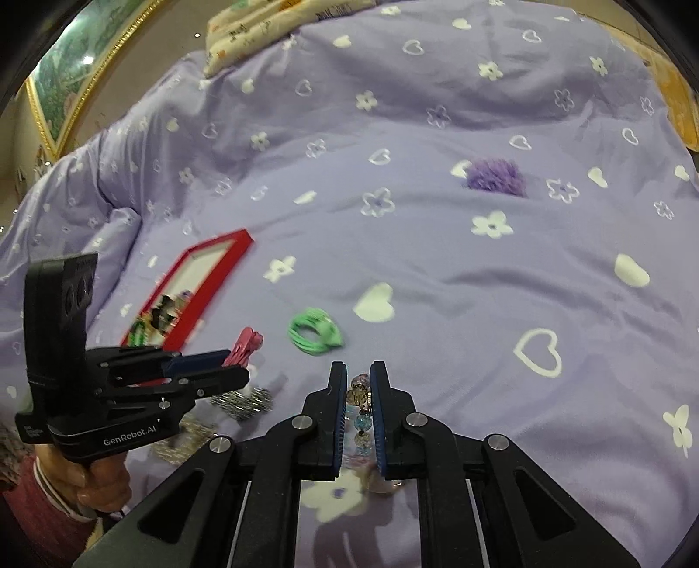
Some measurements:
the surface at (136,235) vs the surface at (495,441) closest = surface at (495,441)
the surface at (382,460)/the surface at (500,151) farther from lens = surface at (500,151)
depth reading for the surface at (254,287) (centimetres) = 31.7
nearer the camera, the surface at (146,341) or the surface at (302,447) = surface at (302,447)
